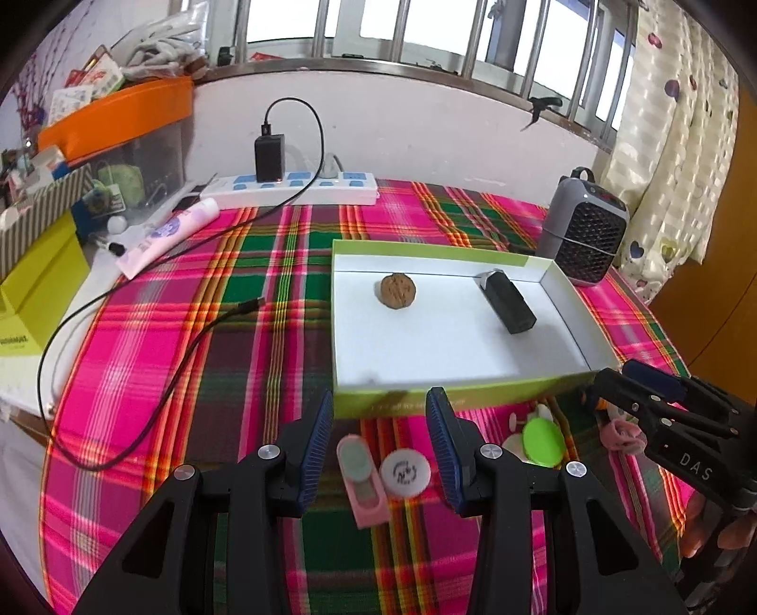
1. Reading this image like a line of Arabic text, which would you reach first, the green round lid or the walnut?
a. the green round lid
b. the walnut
a.
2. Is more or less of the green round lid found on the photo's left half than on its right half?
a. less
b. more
a.
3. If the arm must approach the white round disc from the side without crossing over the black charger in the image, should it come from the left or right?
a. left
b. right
b.
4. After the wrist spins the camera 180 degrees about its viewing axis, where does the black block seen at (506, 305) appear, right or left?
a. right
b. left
b.
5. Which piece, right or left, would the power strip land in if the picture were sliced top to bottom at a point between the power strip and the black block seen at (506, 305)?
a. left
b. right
a.
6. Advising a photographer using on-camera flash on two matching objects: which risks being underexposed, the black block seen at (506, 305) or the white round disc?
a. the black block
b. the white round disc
a.
